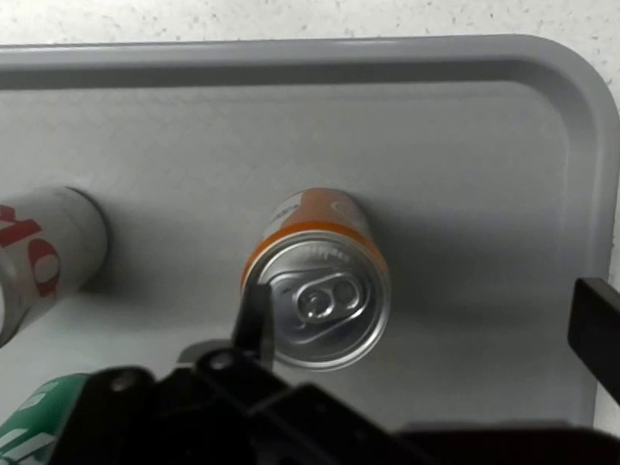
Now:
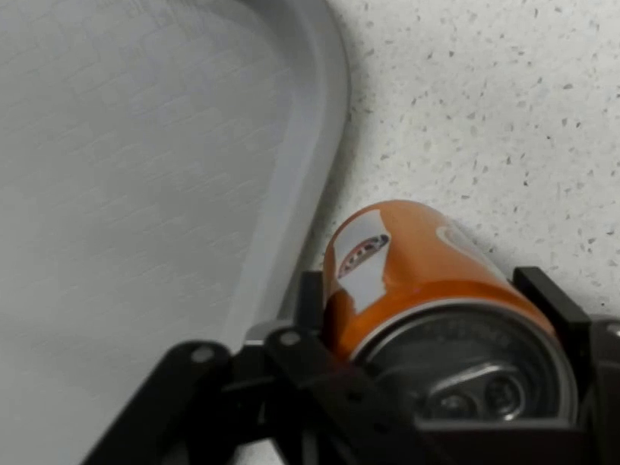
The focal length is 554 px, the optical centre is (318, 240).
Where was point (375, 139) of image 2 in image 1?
out of view
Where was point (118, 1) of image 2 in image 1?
[424, 113]
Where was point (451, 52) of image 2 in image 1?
out of view
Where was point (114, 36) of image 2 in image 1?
[426, 138]
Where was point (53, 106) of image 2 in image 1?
[394, 201]
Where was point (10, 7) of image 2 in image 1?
[351, 144]
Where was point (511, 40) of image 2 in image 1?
out of view
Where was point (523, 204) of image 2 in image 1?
out of view
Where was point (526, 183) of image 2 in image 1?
out of view
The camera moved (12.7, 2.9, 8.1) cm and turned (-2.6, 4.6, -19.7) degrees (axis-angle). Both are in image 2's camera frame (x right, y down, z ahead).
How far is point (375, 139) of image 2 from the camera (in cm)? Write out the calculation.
In image 1: out of view, so can't triangulate
Depth ≈ 22.0 cm
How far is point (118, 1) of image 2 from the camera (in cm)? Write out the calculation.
In image 1: (424, 113)
Lens distortion: small
Without the rotation = (424, 113) rotated by (2.6, -4.6, 19.7) degrees = (421, 124)
Shift in x = 421 - 118 = 303 px
Pixels from centre = 421 - 318 = 103 px
Depth = (focal length · move right - pixels from centre · move ahead) / shift = (554 · 12.7 - 103 · 8.1) / 303 = (7035.8 - 834.3) / 303 = 6201.5 / 303 = 20.5 cm
